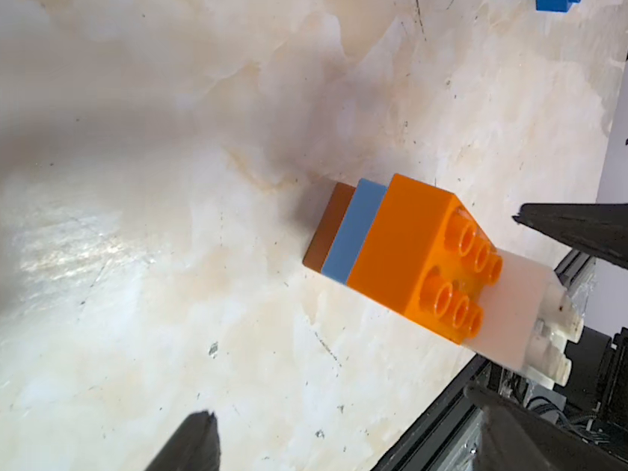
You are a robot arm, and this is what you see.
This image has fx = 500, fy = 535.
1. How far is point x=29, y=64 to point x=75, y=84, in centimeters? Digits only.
0.9
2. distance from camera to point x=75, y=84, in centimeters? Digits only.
10.1
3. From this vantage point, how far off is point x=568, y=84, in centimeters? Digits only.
38.8
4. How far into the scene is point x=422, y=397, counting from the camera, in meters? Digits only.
0.310
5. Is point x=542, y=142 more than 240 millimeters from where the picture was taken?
Yes.
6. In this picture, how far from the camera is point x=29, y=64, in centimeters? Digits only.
9.4
